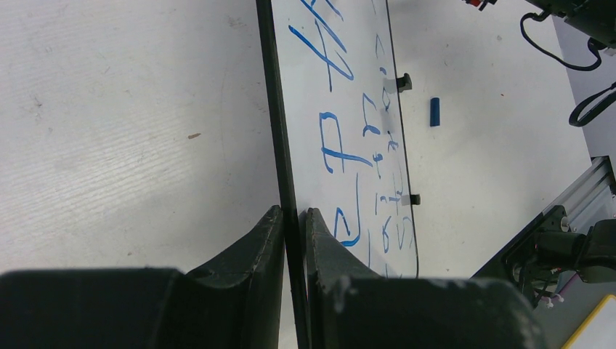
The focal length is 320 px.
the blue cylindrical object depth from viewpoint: 450 millimetres
